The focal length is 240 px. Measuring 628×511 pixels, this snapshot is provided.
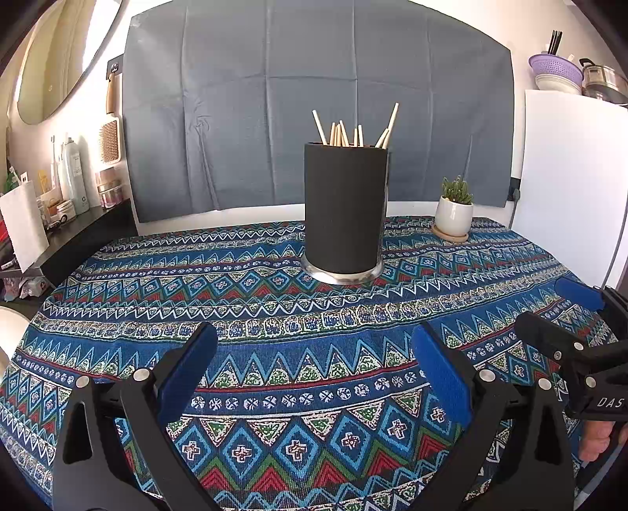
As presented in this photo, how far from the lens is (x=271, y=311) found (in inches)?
9.92

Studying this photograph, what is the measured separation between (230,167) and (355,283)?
1.311ft

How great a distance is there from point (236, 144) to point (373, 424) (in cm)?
55.1

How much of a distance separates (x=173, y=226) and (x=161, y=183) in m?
0.119

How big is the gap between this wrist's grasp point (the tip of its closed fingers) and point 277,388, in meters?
0.084

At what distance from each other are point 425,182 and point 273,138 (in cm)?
41.1

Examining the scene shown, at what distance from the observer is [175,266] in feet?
1.080

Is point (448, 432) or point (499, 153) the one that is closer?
point (448, 432)

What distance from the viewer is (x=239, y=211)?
0.561 meters

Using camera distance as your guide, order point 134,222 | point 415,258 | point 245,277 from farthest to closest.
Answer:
point 134,222
point 415,258
point 245,277

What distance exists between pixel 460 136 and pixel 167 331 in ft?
2.540

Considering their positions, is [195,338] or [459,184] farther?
[459,184]

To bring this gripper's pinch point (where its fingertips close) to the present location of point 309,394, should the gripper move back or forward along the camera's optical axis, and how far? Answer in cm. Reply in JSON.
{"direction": "forward", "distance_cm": 3.4}

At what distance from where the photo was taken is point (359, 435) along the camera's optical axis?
13.2 centimetres

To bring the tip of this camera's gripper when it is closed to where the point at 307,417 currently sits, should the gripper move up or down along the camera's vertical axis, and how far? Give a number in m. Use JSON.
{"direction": "down", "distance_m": 0.081}

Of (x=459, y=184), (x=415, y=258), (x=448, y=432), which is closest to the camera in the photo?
(x=448, y=432)

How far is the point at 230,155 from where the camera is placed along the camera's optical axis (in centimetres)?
49.5

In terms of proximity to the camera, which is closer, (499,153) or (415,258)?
(415,258)

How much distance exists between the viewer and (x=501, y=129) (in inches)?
20.50

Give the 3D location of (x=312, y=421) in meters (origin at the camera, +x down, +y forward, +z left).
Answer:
(0.118, 0.144, 0.000)

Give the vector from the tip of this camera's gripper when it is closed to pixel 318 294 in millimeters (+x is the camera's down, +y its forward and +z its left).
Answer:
(9, 146, -8)

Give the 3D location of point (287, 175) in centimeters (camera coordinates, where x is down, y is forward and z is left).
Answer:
(-18.8, 53.8, 5.9)

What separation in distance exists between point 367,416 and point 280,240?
1.024 ft

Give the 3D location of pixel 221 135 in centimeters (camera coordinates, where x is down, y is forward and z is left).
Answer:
(-27.0, 47.0, 20.3)

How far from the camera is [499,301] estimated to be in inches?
9.74

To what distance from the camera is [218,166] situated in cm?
50.3

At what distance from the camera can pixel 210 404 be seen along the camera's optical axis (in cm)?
14.9
